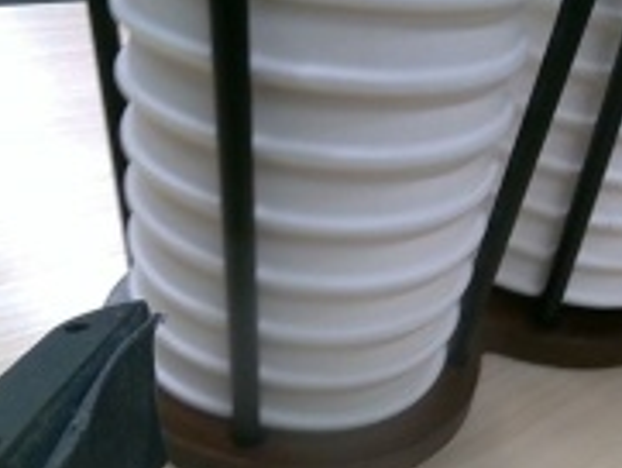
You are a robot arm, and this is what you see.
Question: Next: depth of the spot at (479, 332) minus depth of the stacked cups at (355, 208). Use millimeters. Return JSON.
Answer: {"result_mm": 61}

Question: is the spot at (489, 277) closer than 82 millimetres to the camera
Return JSON.
Answer: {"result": false}

Question: Between the spot at (142, 290) and the spot at (379, 87), which is further from where the shot was taken? Return JSON.
Answer: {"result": "spot at (142, 290)"}

Question: Camera distance of the spot at (396, 294)? Use millimeters. Return JSON.
Answer: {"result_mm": 162}

Question: Compute the depth of the spot at (194, 442) in camera coordinates. Use millimeters. Return JSON.
Answer: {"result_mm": 174}

Question: Could you estimate how far the spot at (345, 256) is from the camera? Use millimeters. Return JSON.
Answer: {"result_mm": 152}

